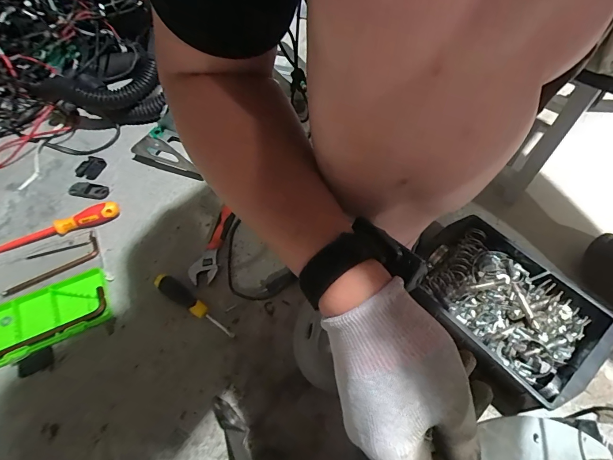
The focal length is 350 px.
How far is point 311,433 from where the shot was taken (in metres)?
0.48

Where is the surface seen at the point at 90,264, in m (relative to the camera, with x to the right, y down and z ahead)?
(-0.373, 0.060, 0.611)

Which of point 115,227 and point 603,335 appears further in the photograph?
point 115,227

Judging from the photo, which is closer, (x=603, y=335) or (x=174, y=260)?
(x=603, y=335)

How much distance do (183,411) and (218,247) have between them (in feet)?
0.86

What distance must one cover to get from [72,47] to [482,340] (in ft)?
3.50

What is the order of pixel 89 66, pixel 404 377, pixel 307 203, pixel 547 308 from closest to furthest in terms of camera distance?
pixel 404 377, pixel 307 203, pixel 547 308, pixel 89 66

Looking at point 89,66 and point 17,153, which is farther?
point 89,66

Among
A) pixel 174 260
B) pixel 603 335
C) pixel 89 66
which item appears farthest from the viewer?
pixel 89 66

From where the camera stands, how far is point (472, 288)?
1.671 feet

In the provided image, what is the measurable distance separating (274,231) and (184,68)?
0.494 ft

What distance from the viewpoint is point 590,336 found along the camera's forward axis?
47.8 cm

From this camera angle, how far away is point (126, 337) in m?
0.55

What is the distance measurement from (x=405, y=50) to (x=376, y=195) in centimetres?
12.3

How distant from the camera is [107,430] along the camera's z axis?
0.47 m

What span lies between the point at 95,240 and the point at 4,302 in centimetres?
16.0

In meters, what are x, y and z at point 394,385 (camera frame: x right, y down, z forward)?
(0.049, 0.086, 0.197)

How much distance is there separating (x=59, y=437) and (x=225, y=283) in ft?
0.96

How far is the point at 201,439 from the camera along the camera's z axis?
18.60 inches

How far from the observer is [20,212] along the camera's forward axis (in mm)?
669

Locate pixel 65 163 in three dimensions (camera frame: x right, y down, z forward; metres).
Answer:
(-0.494, -0.136, 0.726)

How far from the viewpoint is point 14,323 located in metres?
0.55

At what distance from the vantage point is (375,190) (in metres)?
0.25
